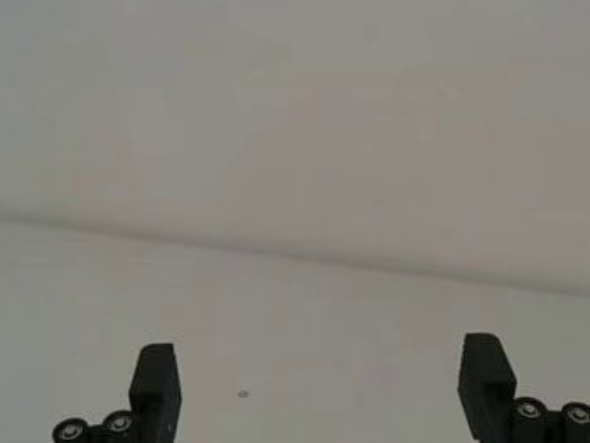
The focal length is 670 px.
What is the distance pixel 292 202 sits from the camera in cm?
46.6

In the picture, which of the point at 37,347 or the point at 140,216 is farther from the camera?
the point at 140,216

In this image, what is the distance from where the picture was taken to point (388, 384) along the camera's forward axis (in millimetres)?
344

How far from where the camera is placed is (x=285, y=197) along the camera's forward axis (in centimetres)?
46.6

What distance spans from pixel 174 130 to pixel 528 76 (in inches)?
9.09

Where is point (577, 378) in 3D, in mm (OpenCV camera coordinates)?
(154, 86, 355)

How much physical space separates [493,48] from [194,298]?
0.758 feet

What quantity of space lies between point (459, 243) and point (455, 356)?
0.106m

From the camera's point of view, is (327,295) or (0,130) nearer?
(327,295)

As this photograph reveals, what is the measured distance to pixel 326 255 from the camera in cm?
47.8

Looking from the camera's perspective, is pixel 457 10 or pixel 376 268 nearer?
pixel 457 10

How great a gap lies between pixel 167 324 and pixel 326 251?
13.9cm

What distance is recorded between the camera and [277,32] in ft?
1.365

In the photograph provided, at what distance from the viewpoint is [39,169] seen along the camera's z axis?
1.652 feet

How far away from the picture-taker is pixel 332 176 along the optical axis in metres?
0.451

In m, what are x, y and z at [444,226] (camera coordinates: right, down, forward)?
(0.100, 0.004, 0.448)

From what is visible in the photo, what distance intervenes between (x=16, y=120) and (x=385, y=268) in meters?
0.289

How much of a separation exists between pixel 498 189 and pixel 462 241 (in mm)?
44

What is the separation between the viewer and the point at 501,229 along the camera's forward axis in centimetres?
44.0

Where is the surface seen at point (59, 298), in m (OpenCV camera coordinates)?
(-0.146, 0.048, 0.407)

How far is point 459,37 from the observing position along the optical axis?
1.289 feet
